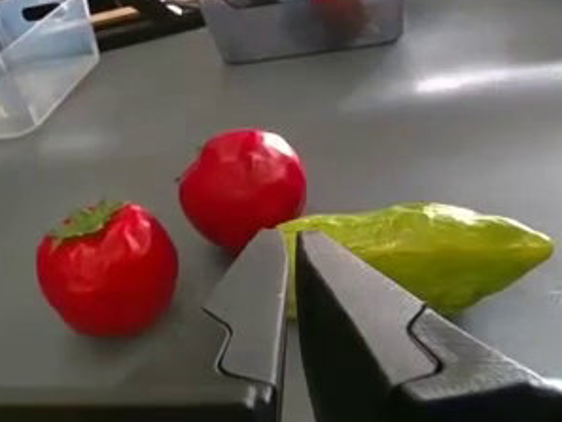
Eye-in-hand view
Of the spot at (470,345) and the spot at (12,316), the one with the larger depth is the spot at (12,316).
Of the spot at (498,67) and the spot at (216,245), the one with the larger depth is the spot at (498,67).
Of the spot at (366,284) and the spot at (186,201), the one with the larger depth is the spot at (186,201).
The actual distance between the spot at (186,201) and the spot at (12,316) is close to 5 in.
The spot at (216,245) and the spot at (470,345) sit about 11 in from each other.
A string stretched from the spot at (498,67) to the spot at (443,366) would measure 18 in.
